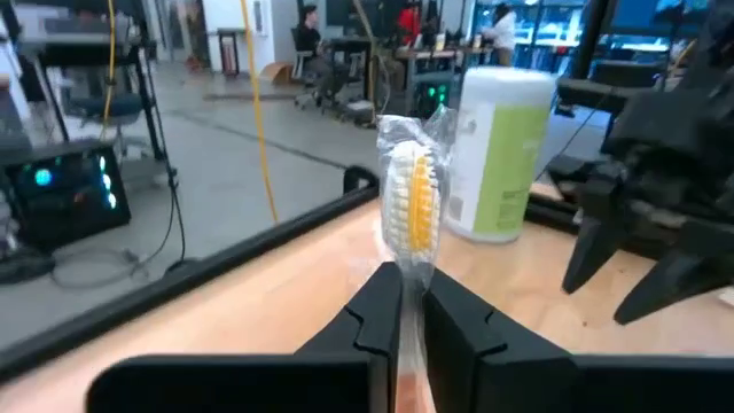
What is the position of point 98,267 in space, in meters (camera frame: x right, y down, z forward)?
(-1.345, 0.286, 1.817)

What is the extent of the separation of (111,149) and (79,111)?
0.98 metres

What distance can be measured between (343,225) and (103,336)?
0.973 ft

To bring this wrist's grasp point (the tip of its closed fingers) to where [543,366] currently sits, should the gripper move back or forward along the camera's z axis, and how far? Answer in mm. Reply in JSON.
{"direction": "back", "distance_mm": 69}

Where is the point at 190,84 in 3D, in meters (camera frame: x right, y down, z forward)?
(-2.564, -1.799, 5.281)

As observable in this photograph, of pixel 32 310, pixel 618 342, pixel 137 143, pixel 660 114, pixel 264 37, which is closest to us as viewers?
pixel 660 114

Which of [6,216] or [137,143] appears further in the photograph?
[137,143]

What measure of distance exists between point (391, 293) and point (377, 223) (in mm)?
455

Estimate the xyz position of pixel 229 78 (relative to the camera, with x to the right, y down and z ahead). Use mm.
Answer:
(-2161, -2027, 5699)

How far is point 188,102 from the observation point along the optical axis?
5150mm

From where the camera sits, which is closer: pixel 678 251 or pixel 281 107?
pixel 678 251

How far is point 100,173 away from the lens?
205.7cm

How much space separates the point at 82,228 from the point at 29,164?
1.367ft

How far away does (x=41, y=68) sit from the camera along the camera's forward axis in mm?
2056

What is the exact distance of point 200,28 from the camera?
5373 millimetres

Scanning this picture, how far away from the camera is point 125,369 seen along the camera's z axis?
35 mm

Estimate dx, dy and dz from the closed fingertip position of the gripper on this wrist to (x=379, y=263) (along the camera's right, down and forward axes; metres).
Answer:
(0.001, 0.045, 0.337)

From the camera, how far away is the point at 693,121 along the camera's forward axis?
0.20 metres

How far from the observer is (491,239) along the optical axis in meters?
0.49

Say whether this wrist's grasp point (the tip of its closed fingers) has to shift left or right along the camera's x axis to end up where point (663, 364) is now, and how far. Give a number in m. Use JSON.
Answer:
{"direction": "right", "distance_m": 0.017}

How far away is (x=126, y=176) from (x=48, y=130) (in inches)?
28.83

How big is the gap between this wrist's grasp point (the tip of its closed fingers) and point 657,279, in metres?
0.20

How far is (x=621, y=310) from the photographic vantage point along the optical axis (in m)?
0.23

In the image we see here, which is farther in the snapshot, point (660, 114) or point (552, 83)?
point (552, 83)

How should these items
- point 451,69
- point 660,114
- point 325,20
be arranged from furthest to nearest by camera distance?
point 451,69 > point 325,20 > point 660,114

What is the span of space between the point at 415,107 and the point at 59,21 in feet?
11.54

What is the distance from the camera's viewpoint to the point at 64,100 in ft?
8.83
